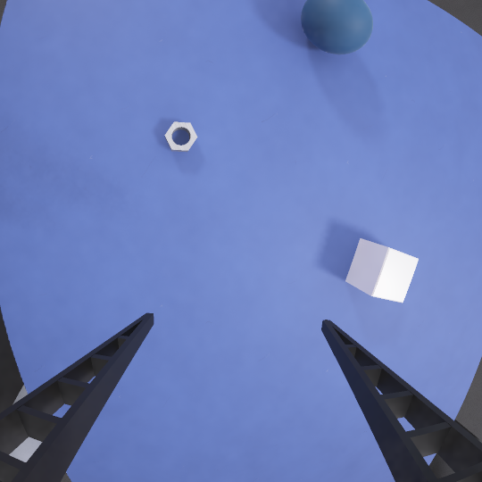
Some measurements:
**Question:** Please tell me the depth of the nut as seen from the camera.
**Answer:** about 18.8 cm

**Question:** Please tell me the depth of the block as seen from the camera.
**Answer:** about 21.3 cm

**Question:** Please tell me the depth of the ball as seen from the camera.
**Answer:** about 16.0 cm

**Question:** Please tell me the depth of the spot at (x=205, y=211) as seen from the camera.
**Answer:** about 21.3 cm

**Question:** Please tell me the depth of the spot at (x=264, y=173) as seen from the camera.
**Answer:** about 21.8 cm

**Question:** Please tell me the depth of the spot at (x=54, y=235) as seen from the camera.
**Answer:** about 18.9 cm

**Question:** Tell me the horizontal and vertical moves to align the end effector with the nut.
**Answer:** left: 4.0 cm, then up: 10.3 cm

